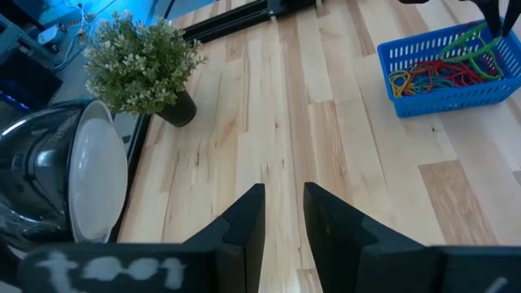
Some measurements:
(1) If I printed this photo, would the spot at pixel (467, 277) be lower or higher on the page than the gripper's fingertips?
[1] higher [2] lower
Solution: 2
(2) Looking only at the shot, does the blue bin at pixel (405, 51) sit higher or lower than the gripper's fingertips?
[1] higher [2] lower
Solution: 1
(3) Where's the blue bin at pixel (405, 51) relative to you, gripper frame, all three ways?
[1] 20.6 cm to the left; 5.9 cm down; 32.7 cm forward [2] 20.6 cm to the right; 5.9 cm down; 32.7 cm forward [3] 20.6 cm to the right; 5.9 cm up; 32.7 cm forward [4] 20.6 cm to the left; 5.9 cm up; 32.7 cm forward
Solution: 3
